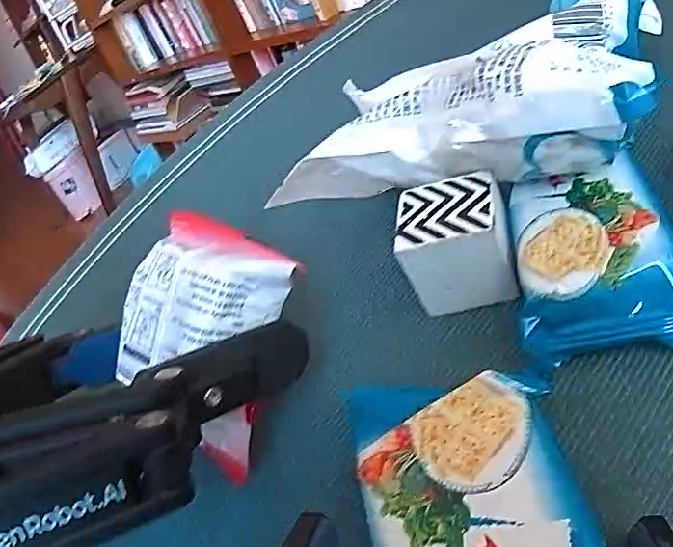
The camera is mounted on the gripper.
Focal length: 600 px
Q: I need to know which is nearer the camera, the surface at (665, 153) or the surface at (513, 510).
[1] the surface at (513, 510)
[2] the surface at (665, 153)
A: [1] the surface at (513, 510)
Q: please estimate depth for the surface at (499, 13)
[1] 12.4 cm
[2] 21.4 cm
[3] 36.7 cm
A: [3] 36.7 cm
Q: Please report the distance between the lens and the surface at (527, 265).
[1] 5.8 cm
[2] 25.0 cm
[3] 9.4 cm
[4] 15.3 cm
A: [4] 15.3 cm
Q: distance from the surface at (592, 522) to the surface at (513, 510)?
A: 1.5 cm
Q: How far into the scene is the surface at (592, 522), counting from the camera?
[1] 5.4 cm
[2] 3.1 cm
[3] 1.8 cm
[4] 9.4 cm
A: [4] 9.4 cm
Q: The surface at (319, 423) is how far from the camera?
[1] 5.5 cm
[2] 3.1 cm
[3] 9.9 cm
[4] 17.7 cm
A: [4] 17.7 cm
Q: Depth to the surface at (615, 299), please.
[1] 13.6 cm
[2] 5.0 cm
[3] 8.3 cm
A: [1] 13.6 cm
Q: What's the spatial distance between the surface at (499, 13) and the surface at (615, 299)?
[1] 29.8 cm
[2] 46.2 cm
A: [1] 29.8 cm
